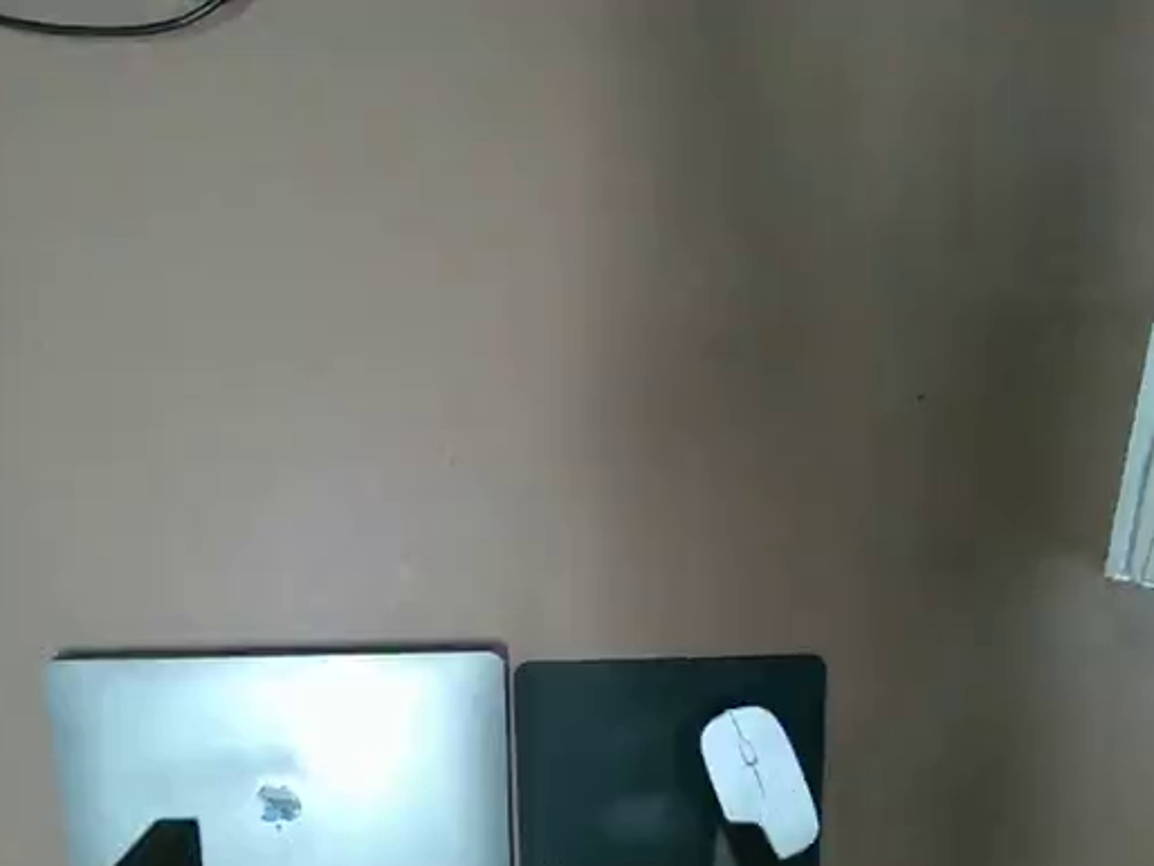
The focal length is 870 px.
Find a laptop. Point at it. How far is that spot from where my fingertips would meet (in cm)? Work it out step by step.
Where the fingertips would meet: at (465, 833), depth ≈ 15.6 cm
Laptop: at (340, 779), depth ≈ 58.6 cm
Ahead = object depth - fingertip depth = 58.6 - 15.6 = 43.0 cm
Right of the fingertips ≈ -10.7 cm
Down from the fingertips ≈ 10.4 cm
Straight-line distance = √(ahead² + right² + down²) = √(43.0² + (-10.7)² + 10.4²) = 45.5 cm
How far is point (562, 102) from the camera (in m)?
0.52
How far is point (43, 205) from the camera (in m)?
0.53
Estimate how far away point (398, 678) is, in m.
0.57
